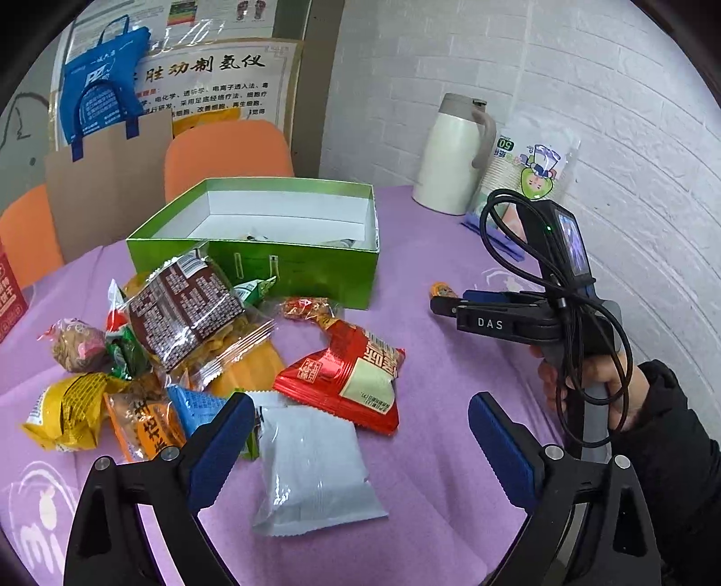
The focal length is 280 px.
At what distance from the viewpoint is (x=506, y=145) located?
383 millimetres

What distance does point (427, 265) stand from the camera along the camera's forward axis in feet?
1.203

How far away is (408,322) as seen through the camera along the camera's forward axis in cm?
28.1

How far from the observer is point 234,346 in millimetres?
187

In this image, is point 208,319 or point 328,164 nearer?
point 208,319

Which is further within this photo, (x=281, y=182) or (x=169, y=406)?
(x=281, y=182)

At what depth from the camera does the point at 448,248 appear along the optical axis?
417 millimetres

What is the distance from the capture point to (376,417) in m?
0.176

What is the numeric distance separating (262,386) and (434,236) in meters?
0.369

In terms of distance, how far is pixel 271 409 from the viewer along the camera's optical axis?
15.8cm

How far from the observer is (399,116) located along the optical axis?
0.633 m

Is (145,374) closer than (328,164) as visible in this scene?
Yes

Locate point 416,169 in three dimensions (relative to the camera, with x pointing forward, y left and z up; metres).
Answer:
(0.670, -0.148, 0.402)

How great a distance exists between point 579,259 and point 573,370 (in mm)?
81

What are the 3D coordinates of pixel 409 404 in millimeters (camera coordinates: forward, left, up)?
(211, -37, -70)

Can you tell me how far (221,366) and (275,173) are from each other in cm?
66.4

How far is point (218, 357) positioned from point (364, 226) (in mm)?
316
